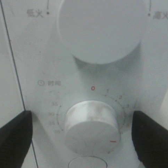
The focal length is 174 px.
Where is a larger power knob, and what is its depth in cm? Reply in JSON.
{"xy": [102, 29], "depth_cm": 7.2}
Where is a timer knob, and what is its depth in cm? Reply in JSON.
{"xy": [90, 126], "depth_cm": 10.6}
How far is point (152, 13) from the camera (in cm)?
8.4
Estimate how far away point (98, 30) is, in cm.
7.2
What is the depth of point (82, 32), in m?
0.073
